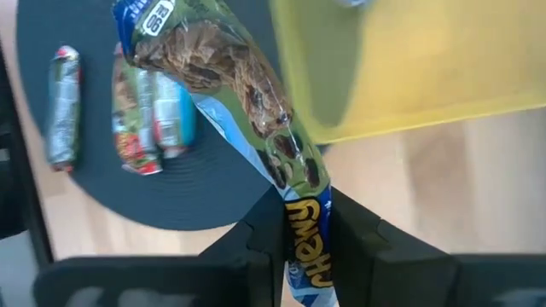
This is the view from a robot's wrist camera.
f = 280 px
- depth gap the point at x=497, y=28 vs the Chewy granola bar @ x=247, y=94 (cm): 13
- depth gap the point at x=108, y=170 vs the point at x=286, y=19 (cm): 6
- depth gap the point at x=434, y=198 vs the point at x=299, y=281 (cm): 14
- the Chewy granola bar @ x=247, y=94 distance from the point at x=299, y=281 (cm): 6
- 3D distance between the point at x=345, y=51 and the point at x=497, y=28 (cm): 11
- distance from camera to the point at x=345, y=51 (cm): 23
